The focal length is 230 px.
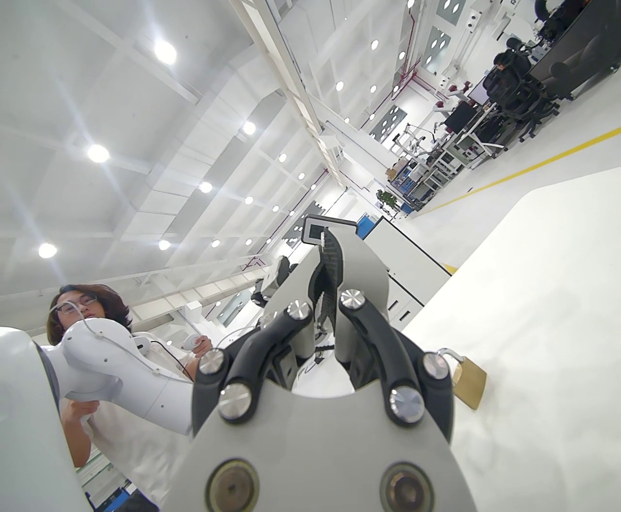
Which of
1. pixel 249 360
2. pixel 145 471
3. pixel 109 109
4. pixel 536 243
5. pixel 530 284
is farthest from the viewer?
pixel 109 109

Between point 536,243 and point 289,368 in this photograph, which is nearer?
point 289,368

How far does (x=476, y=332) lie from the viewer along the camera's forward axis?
32.7 cm

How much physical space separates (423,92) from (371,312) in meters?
7.46

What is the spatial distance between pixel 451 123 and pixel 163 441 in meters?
5.35

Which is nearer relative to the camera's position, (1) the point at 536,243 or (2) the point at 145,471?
(1) the point at 536,243

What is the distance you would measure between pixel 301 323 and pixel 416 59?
7719mm

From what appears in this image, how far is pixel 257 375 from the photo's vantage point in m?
0.07

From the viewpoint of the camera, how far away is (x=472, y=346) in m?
0.31

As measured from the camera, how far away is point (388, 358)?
0.07 metres

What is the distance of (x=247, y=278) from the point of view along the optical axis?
643.4 centimetres

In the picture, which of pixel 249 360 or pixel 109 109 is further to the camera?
pixel 109 109

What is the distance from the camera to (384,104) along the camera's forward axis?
20.268 feet

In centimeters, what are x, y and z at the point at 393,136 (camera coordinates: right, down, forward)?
(201.9, -282.0, 606.2)

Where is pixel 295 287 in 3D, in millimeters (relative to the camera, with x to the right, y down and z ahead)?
(-9, 20, 105)

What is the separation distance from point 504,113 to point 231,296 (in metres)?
6.73

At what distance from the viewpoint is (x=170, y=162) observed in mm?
3106

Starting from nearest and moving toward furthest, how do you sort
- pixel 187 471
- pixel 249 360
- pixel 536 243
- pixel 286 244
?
1. pixel 187 471
2. pixel 249 360
3. pixel 536 243
4. pixel 286 244

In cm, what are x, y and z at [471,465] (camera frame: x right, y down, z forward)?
(14.1, 20.3, 19.3)

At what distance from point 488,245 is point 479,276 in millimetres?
96

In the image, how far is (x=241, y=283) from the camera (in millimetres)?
6312

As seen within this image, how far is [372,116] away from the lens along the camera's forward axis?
20.547 ft

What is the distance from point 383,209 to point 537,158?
3.60m
